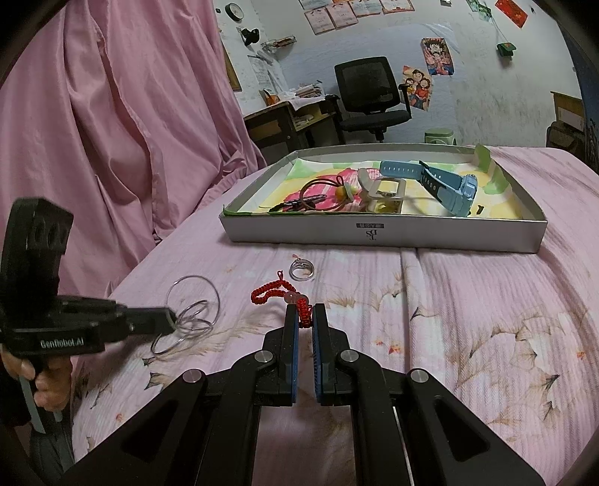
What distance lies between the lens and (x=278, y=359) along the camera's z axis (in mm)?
78

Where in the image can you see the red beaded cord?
(285, 294)

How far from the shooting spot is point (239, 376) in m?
0.066

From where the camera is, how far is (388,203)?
8.05 inches

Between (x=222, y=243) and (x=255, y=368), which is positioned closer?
(x=255, y=368)

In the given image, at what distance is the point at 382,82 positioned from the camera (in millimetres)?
1306

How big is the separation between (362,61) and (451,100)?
0.818 m

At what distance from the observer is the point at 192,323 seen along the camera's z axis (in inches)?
6.23

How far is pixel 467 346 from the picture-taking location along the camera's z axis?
9.8cm

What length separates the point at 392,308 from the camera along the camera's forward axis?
0.140 metres

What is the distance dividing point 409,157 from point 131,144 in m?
0.657

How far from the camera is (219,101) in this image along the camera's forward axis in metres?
0.784

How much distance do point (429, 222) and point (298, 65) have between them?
2123 millimetres

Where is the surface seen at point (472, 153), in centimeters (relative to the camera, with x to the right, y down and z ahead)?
(29.0, -16.7, 28.1)

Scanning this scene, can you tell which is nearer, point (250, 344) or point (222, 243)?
point (250, 344)

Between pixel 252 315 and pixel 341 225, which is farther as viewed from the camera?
pixel 341 225

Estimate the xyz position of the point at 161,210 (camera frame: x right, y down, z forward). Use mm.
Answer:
(-419, -126, 590)

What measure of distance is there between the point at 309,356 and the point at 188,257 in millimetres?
203
